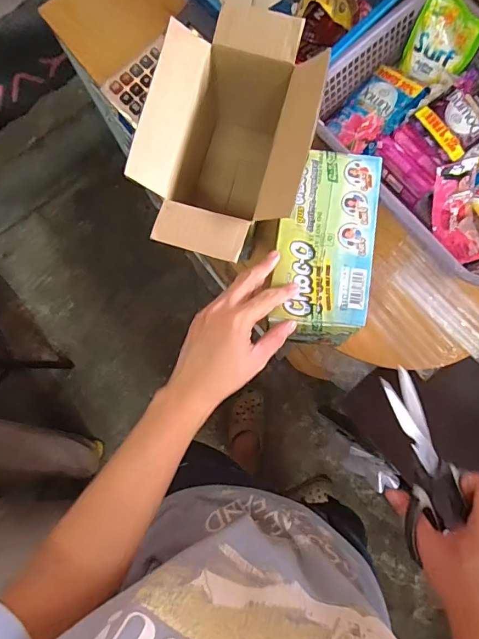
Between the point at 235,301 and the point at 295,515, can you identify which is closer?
the point at 235,301

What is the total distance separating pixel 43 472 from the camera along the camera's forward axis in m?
0.901

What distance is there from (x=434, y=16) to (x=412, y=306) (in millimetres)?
387

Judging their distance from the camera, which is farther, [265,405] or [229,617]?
[265,405]

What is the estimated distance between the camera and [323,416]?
1313 millimetres

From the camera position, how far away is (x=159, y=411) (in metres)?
0.405

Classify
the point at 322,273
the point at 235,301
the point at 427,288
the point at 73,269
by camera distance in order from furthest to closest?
the point at 73,269, the point at 427,288, the point at 322,273, the point at 235,301

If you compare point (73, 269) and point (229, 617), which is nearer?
point (229, 617)

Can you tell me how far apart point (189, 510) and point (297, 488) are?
869mm

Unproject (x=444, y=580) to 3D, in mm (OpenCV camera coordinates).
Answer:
(182, 233, 384)

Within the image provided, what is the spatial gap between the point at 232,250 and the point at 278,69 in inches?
9.18

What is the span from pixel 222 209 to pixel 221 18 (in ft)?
0.744

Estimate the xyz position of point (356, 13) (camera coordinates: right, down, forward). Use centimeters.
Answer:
(16.7, -43.3, 63.4)

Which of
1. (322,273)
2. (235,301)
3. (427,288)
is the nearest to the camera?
(235,301)

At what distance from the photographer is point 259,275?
0.437 m

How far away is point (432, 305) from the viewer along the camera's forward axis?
23.03 inches

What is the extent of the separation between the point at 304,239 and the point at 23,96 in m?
1.519

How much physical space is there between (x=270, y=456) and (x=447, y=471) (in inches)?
35.17

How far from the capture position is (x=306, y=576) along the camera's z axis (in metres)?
0.402

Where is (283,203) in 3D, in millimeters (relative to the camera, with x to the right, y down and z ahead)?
(47, -122, 469)

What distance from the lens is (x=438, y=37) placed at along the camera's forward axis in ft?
1.991

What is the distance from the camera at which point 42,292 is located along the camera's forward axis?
1.387 metres

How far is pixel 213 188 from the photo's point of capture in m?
0.641
